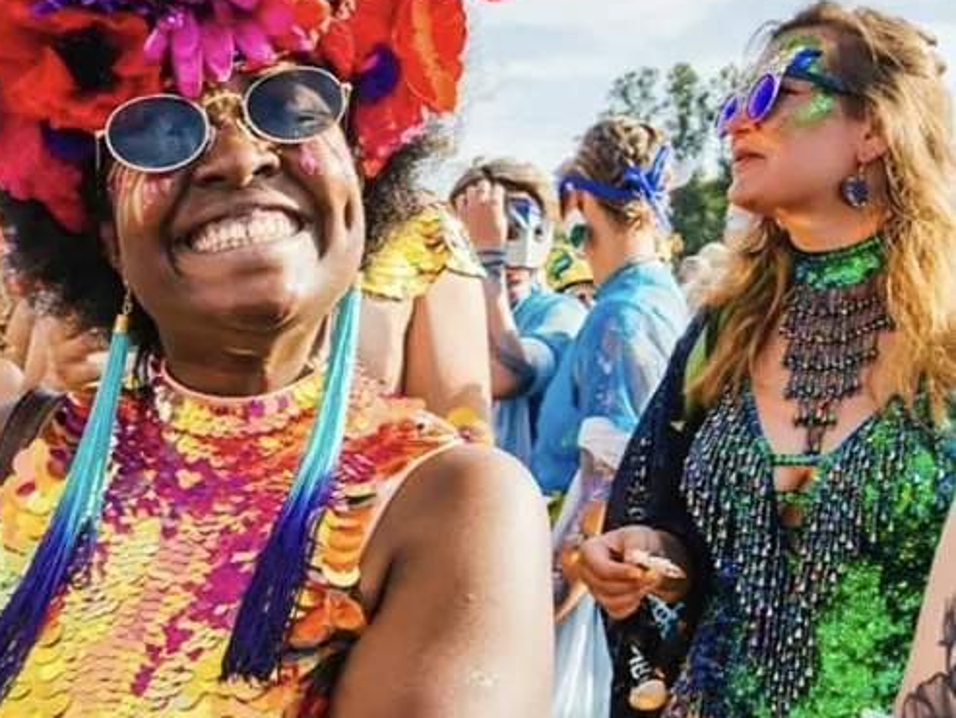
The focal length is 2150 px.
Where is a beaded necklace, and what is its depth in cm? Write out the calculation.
Position in the image: (827, 352)
Edge pixels: (788, 526), (850, 247)
Size in the image = √((850 - 788)² + (526 - 247)²) = 286 px
Real size ≈ 21.5 cm
Depth = focal length × real size / size in the image = 2150 × 21.5 / 286 = 161.6 cm
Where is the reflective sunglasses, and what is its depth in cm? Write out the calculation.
Position in the image: (192, 125)
Edge pixels: (103, 144), (350, 92)
Size in the image = √((350 - 103)² + (144 - 92)²) = 252 px
Real size ≈ 13.4 cm
Depth = focal length × real size / size in the image = 2150 × 13.4 / 252 = 114.3 cm
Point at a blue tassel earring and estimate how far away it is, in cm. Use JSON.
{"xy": [49, 552], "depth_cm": 111.9}
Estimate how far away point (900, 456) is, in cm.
151.1
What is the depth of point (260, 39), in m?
1.143
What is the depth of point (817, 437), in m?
1.576
